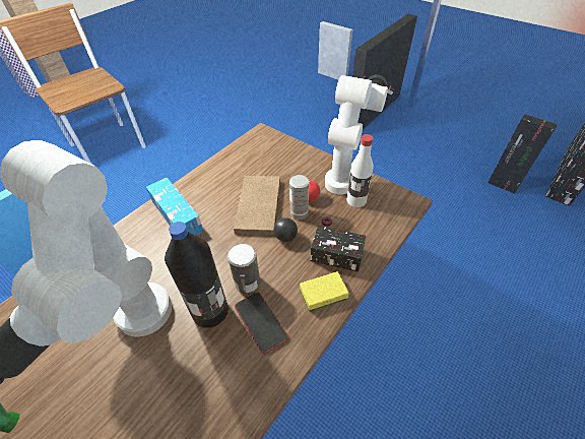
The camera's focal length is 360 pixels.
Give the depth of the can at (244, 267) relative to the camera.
Approx. 816mm.
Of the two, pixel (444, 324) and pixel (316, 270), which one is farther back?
Pixel (444, 324).
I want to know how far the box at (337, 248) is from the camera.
Approx. 914mm.
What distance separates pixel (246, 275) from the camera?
Approx. 841mm.
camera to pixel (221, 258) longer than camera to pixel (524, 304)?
No.
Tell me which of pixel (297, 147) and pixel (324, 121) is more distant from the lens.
Pixel (324, 121).
